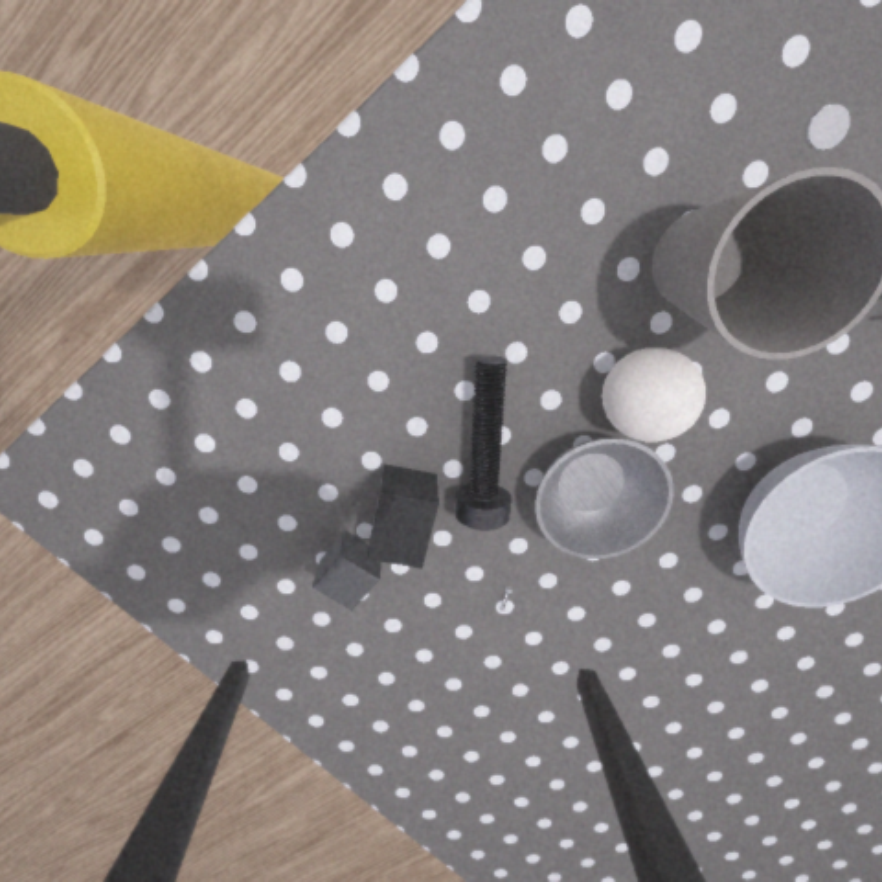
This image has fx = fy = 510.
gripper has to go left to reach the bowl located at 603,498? no
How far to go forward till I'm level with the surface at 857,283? approximately 15.4 cm
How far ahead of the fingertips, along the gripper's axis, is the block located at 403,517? approximately 18.0 cm
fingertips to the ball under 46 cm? yes
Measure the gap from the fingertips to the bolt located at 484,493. approximately 20.9 cm
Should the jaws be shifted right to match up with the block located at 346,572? no
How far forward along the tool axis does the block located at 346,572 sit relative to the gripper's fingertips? approximately 18.6 cm
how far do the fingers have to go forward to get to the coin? approximately 23.3 cm
